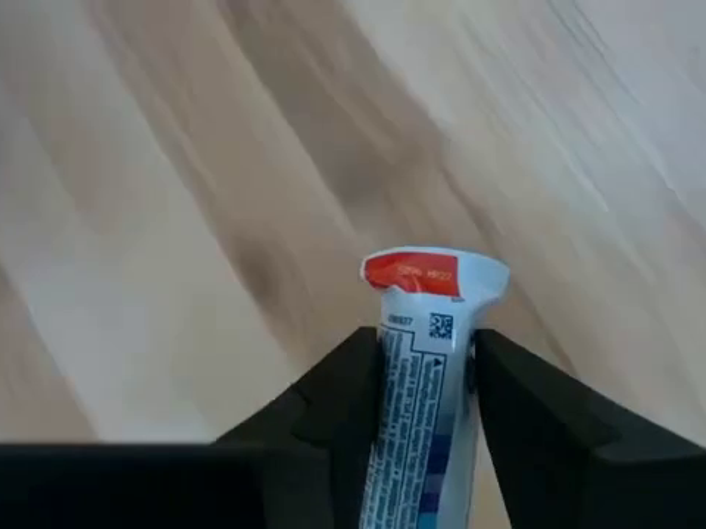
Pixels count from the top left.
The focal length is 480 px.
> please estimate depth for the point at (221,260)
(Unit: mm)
About 167 millimeters
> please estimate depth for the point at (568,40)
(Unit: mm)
About 128 millimeters
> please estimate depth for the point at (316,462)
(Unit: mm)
About 52 millimeters
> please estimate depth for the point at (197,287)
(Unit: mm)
About 171 millimeters
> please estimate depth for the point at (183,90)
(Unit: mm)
About 169 millimeters
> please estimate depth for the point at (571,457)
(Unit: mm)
About 60 millimeters
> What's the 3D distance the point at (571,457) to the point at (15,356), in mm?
About 218 millimeters
